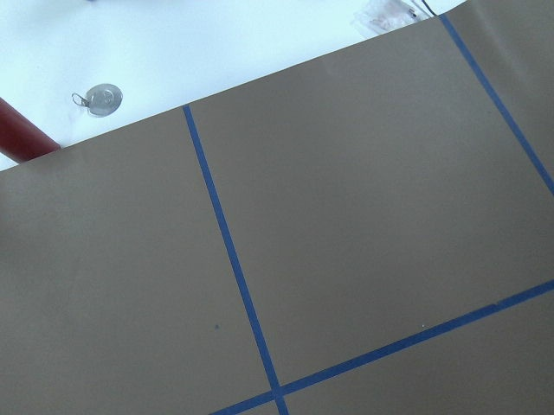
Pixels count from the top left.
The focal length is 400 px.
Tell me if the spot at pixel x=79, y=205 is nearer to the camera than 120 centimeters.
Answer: yes
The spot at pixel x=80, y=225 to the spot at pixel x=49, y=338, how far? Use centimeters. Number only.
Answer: 14.4
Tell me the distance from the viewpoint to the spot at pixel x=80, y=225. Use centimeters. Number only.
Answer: 53.0
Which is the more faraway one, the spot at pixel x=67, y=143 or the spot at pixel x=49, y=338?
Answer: spot at pixel x=67, y=143
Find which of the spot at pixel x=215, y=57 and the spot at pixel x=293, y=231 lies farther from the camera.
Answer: spot at pixel x=215, y=57
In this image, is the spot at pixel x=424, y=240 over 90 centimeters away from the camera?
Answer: no
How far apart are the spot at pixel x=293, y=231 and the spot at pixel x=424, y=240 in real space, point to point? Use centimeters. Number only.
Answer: 15.9
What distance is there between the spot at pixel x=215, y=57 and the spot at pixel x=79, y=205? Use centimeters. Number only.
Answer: 36.3
